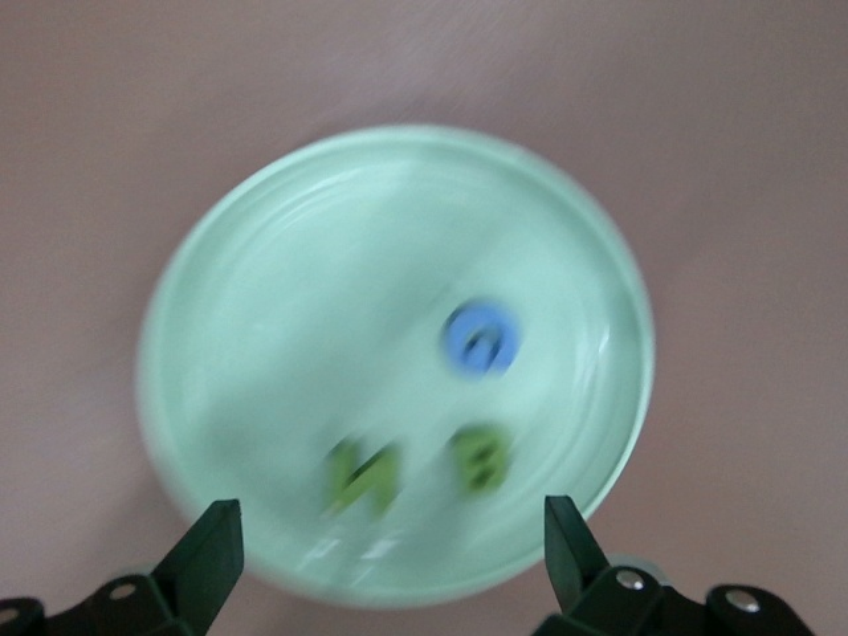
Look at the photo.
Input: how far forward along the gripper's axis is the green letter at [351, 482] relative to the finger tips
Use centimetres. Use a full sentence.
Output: For the fingertips to be even with the green letter at [351, 482], the arm must advance 6.5 cm.
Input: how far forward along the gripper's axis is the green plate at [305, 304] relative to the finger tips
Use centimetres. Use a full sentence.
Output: For the fingertips to be even with the green plate at [305, 304], the arm must advance 5.5 cm.
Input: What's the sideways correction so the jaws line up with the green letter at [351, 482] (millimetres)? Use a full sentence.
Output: Relative to the jaws, the side-to-side position of the green letter at [351, 482] is 22 mm to the left.
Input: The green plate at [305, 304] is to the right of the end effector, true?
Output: no
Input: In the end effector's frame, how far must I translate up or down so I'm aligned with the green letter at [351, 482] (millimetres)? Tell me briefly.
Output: Move the gripper 21 mm down.
